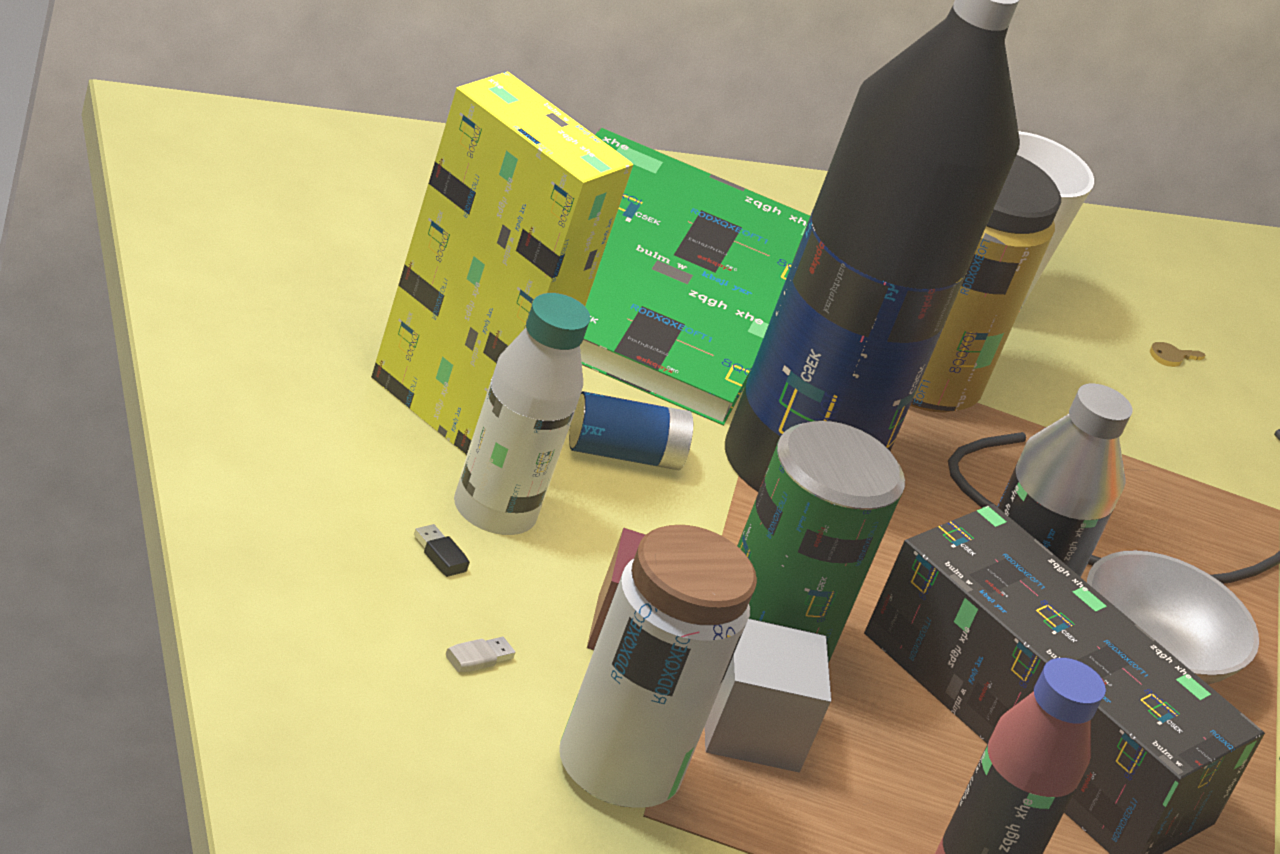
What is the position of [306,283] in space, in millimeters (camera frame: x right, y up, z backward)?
(-187, 80, -1712)

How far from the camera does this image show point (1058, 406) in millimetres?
1836

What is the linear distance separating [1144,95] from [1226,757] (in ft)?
2.458

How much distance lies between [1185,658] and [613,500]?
1.060ft

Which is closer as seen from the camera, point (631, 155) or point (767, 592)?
point (767, 592)

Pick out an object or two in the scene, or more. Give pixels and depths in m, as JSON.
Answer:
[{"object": "USB stick", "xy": [442, 550], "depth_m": 1.546}, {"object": "key", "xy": [1173, 354], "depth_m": 1.915}]

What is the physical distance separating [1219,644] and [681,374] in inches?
13.05

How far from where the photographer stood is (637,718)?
1.405 m

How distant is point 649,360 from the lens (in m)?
1.718

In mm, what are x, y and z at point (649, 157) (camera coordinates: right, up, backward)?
(6, 167, -1895)

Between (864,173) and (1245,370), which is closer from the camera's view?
(864,173)

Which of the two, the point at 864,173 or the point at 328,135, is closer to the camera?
the point at 864,173

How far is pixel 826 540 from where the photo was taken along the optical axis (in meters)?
1.495

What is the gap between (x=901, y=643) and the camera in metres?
1.584

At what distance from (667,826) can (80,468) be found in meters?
0.819

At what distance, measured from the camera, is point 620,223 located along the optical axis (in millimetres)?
1824

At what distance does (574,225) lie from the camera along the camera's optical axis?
153.3 centimetres

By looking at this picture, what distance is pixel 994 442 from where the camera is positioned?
1.774 metres
